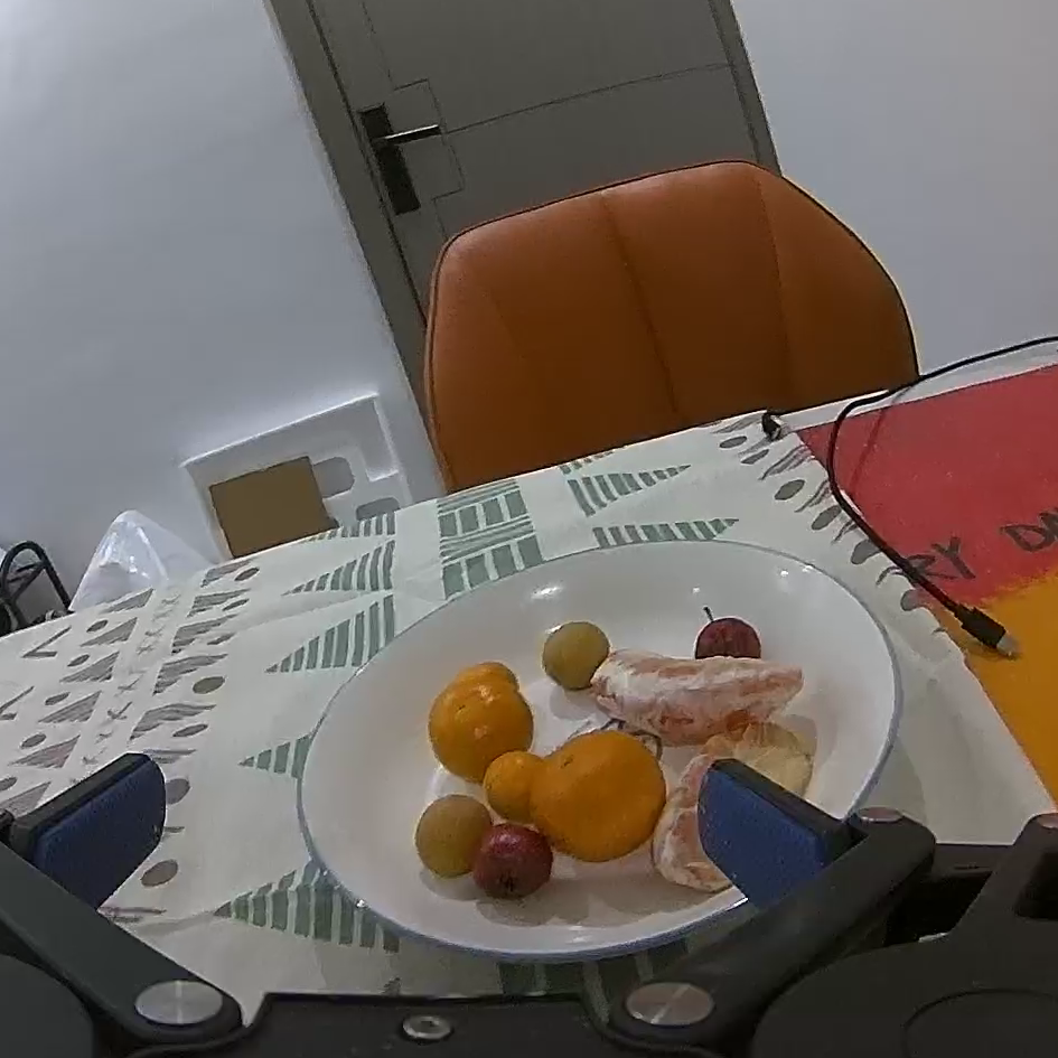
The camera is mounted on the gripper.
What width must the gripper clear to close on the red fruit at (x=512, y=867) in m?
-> 0.023 meters
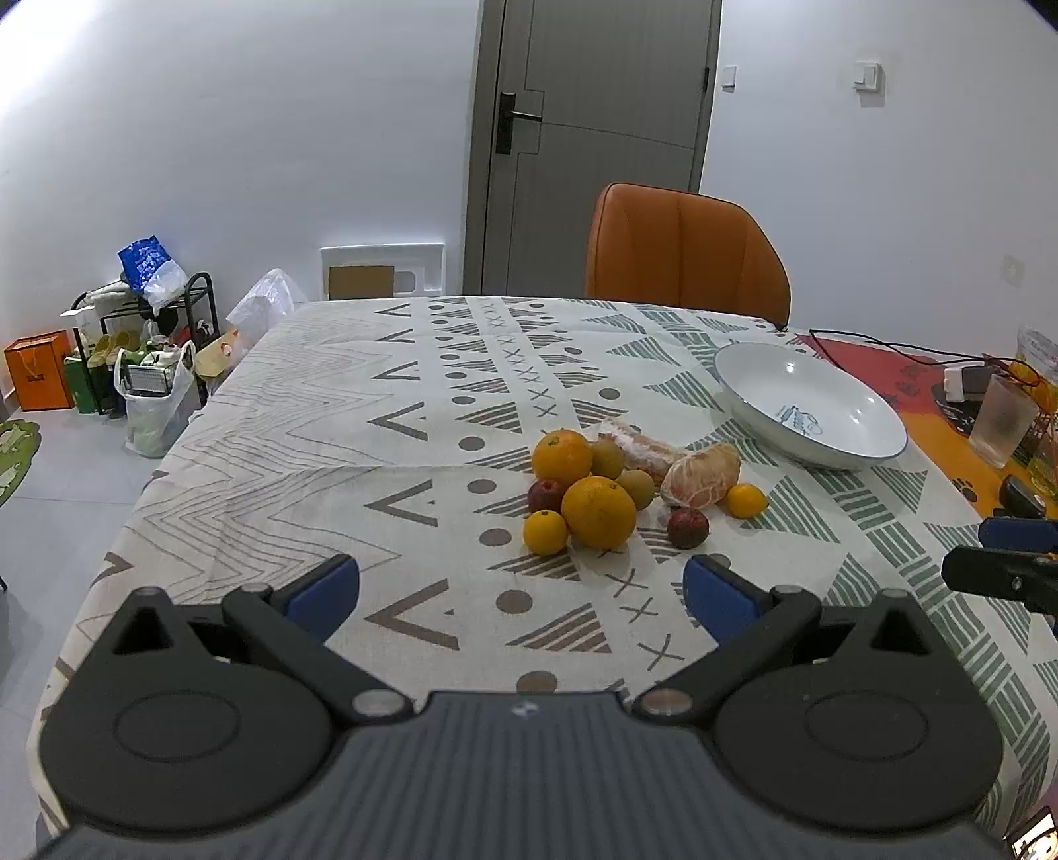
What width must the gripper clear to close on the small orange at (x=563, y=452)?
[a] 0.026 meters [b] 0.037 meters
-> b
